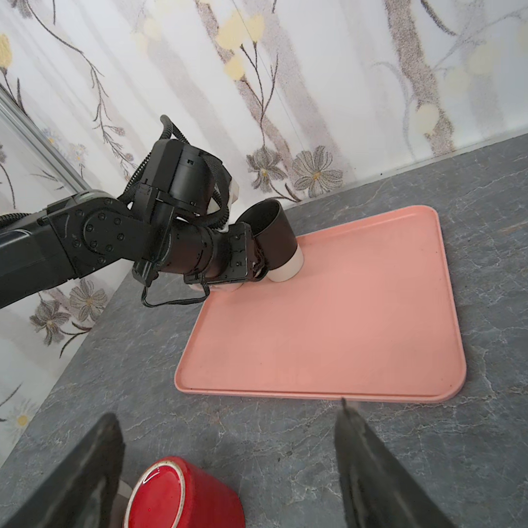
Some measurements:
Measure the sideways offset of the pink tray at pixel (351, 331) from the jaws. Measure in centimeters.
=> Estimate: 15.5 centimeters to the right.
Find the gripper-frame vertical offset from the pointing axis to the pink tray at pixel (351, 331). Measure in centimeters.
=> Go 18.1 centimeters down.
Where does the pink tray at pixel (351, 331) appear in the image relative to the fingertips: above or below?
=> In the image, the pink tray at pixel (351, 331) is above the fingertips.
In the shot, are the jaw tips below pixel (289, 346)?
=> Yes.
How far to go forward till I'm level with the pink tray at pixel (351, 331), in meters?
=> Something like 0.250 meters.
